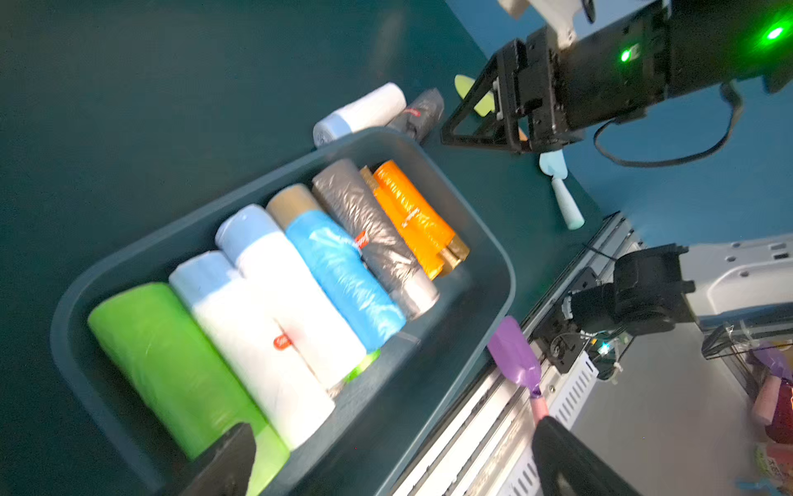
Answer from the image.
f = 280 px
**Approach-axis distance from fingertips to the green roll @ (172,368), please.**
around 65 millimetres

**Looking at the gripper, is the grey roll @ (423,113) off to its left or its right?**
right

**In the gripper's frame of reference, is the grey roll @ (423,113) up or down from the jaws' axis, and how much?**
up by 92 millimetres

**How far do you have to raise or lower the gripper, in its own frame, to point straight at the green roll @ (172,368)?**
down by 41 millimetres

